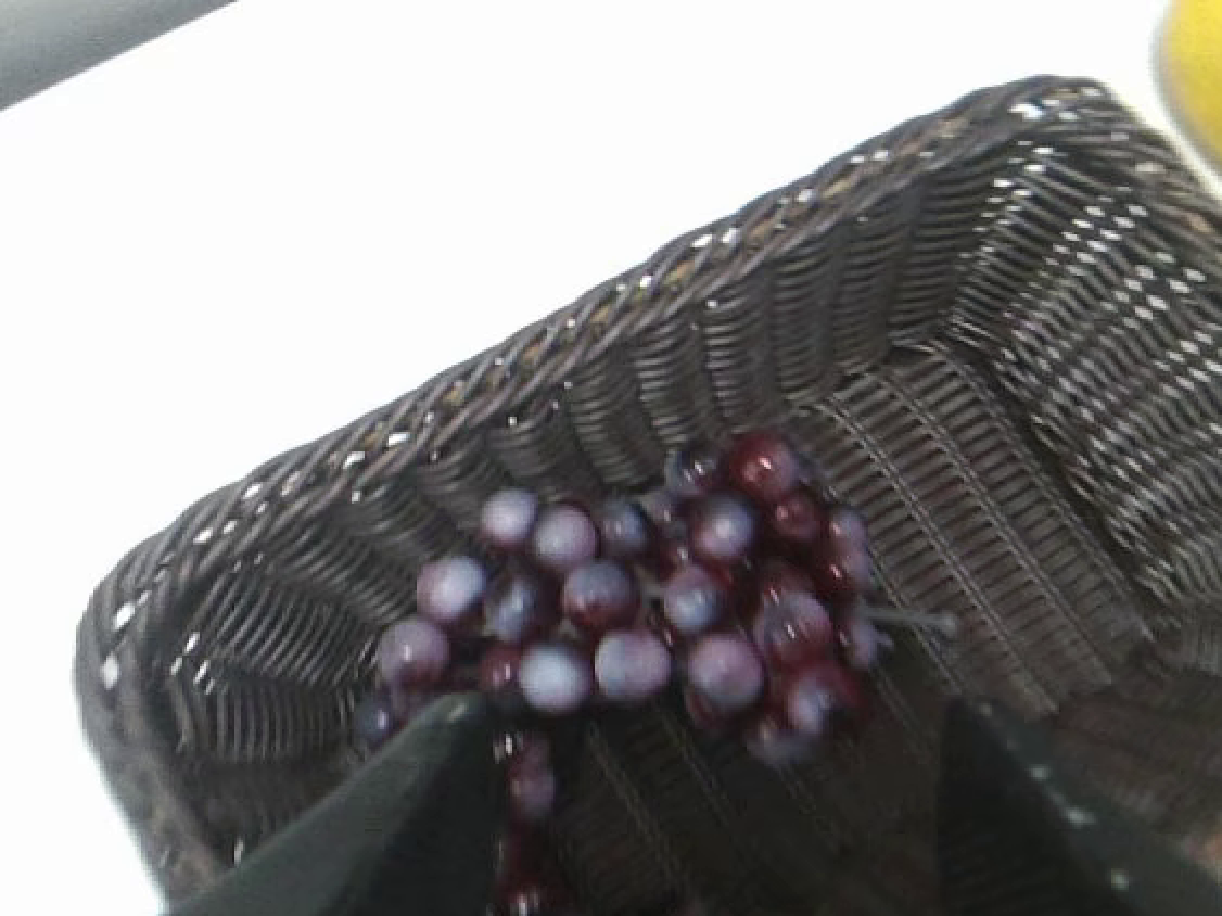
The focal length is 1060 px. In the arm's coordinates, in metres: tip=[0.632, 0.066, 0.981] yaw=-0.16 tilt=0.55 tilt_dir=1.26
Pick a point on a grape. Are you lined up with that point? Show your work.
Grape: pixel (630, 660)
Spot straight below the gripper: (641, 717)
Gap right in the image ~ -0.006 m
Gap up in the image ~ 0.016 m
Image right, in the arm's axes = (cos(yaw), sin(yaw)) = (cos(-0.16), sin(-0.16)) = (0.987, -0.159)
Image up, in the arm's axes = (-sin(yaw), cos(yaw)) = (0.159, 0.987)
Move = gap right * image right + gap up * image up = -0.006 * (0.987, -0.159) + 0.016 * (0.159, 0.987) = (-0.003, 0.017) m
Goal = tip + move = (0.632, 0.066) + (-0.003, 0.017) = (0.629, 0.083) m
Distance to move = sqrt((-0.003)**2 + 0.017**2) = 0.017 m
Lined up (within 0.02 m)? 0.017 < 0.02, so yes
